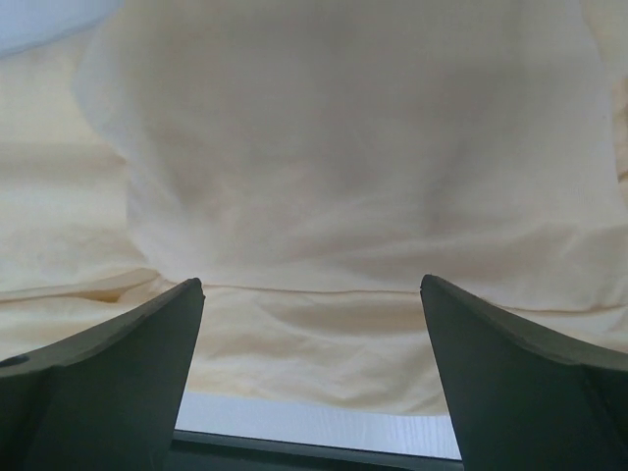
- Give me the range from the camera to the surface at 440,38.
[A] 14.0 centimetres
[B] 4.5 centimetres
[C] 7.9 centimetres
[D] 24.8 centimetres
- A
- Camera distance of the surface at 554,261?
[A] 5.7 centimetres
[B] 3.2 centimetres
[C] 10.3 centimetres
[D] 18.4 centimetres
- D
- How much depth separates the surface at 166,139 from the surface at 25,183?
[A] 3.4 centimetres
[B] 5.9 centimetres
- A
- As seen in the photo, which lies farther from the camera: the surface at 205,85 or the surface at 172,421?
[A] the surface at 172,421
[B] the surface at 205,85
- B
